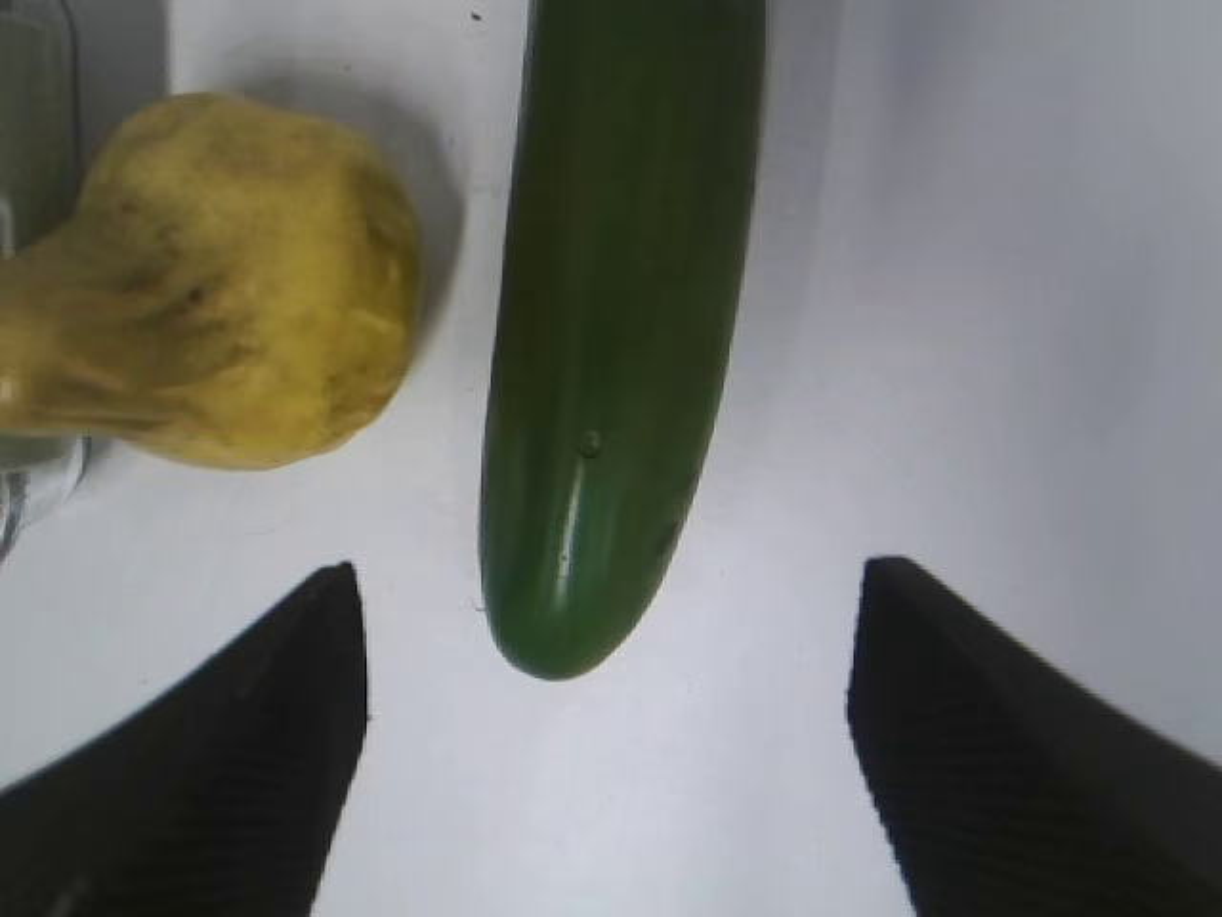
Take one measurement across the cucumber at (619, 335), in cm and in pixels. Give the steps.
Actual size ≈ 4.7 cm
Opposite edges: (497, 323), (729, 347)
Size in the image = √((729 − 497)² + (347 − 323)²) = 233 px
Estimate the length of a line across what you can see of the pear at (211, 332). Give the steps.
Actual size ≈ 7.0 cm
Opposite edges: (211, 92), (211, 467)
Size in the image = 467 − 92 = 375 px
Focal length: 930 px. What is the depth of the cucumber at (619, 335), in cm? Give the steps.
Depth = focal length × actual size ÷ size in the image = 930 × 4.7 ÷ 233 = 18.8 cm
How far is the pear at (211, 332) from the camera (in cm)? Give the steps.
Depth = focal length × actual size ÷ size in the image = 930 × 7.0 ÷ 375 = 17.4 cm
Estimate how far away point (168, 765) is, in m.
0.075
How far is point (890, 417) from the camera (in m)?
0.209
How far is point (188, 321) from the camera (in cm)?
15.5
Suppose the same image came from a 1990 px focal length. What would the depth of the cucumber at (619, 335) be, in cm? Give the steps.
Depth = focal length × actual size ÷ size in the image = 1990 × 4.7 ÷ 233 = 40.1 cm
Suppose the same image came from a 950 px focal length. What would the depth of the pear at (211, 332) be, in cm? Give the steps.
Depth = focal length × actual size ÷ size in the image = 950 × 7.0 ÷ 375 = 17.7 cm
